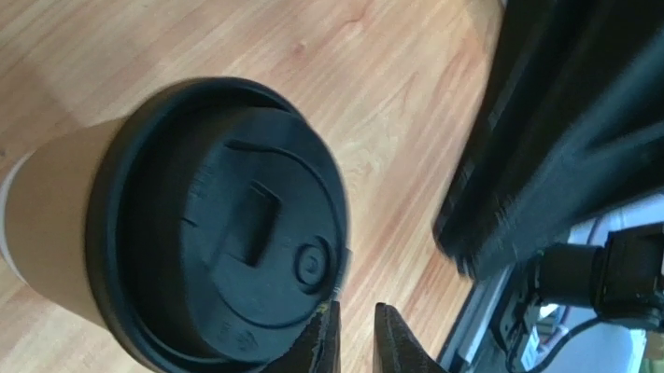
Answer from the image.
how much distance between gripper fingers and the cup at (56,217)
The gap is 9.0 centimetres.
